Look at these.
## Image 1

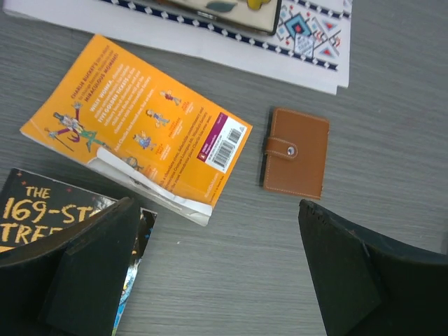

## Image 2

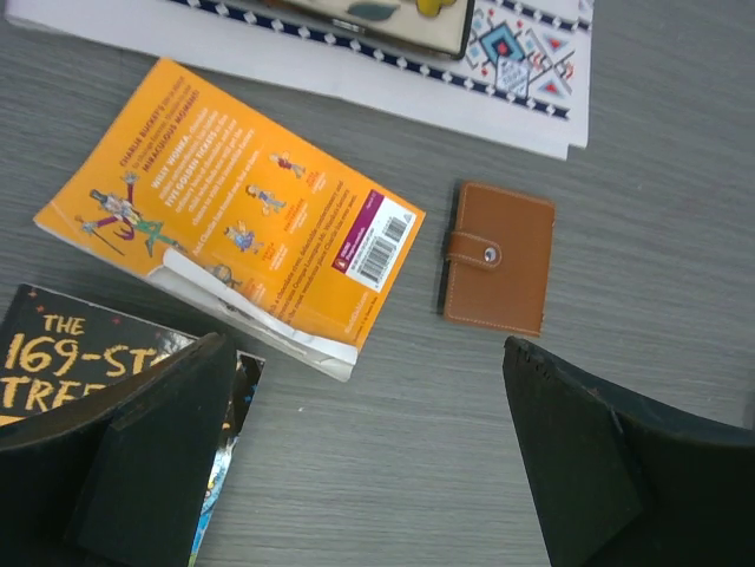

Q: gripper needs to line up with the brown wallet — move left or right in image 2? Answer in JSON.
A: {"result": "right"}
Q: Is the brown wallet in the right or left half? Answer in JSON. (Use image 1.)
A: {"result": "right"}
